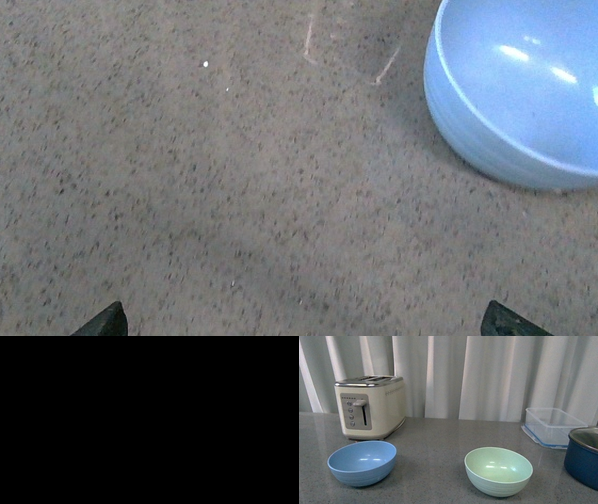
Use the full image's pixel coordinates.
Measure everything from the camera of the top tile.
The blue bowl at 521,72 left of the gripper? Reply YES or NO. NO
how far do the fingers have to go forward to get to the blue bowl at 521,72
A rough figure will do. Around 0.21 m
